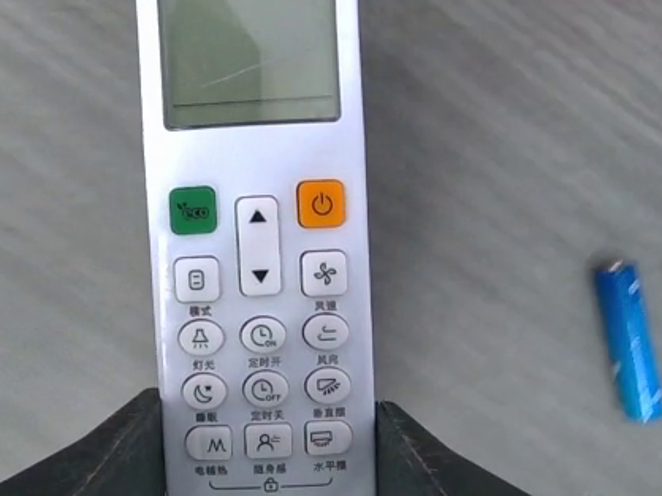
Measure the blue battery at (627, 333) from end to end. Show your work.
Actual size ≈ 4.4 cm
Edges: (613, 261), (646, 421)
Size in pixels = √((646 − 613)² + (421 − 261)²) = 163 px
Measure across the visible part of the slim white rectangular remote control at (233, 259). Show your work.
Actual size ≈ 4.4 cm
Edges: (153, 264), (368, 253)
Size in pixels = √((368 − 153)² + (264 − 253)²) = 215 px
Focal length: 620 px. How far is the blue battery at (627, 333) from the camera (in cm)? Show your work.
Depth = focal length × actual size ÷ size in pixels = 620 × 4.4 ÷ 163 = 16.7 cm
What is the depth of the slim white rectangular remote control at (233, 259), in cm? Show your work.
Depth = focal length × actual size ÷ size in pixels = 620 × 4.4 ÷ 215 = 12.7 cm
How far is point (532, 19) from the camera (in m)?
0.153
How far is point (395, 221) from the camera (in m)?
0.165
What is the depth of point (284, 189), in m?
0.126
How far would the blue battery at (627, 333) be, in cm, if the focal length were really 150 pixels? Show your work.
Depth = focal length × actual size ÷ size in pixels = 150 × 4.4 ÷ 163 = 4.0 cm
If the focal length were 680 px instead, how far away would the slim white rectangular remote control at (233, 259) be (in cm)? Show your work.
Depth = focal length × actual size ÷ size in pixels = 680 × 4.4 ÷ 215 = 13.9 cm
